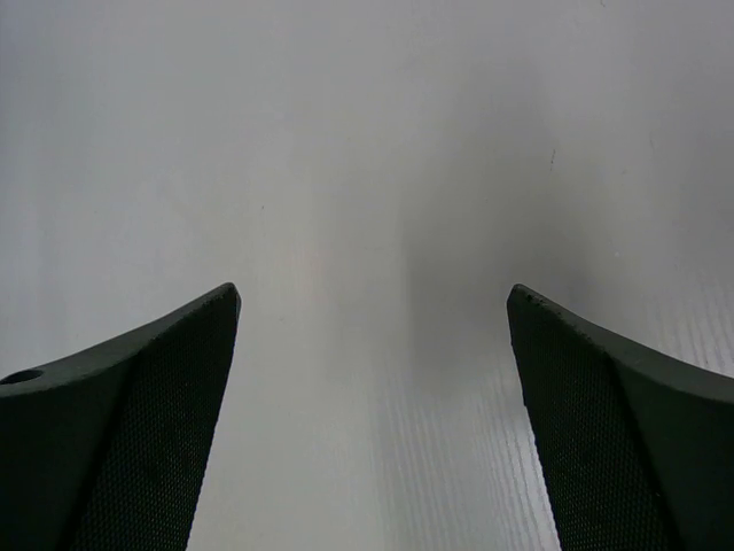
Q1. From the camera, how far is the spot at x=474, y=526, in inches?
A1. 8.8 inches

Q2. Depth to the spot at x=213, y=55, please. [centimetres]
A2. 39.6 centimetres

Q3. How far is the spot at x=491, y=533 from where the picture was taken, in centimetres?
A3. 22.0 centimetres

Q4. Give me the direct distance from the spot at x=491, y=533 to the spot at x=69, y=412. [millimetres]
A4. 212 millimetres

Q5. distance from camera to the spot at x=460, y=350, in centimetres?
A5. 24.3 centimetres

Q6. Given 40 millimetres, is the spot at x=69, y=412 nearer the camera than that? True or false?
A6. false

